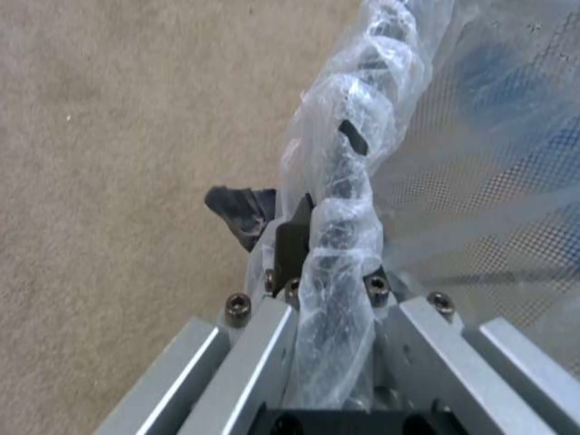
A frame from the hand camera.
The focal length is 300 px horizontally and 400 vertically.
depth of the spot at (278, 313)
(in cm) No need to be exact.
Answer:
Around 9 cm.
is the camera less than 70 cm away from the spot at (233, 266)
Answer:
Yes.
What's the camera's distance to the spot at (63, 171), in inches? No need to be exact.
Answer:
Around 14 in.
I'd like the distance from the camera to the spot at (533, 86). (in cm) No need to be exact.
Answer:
Around 18 cm.
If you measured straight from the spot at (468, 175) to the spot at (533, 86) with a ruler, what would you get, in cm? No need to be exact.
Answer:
Around 6 cm.
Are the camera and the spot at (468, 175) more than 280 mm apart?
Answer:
No.
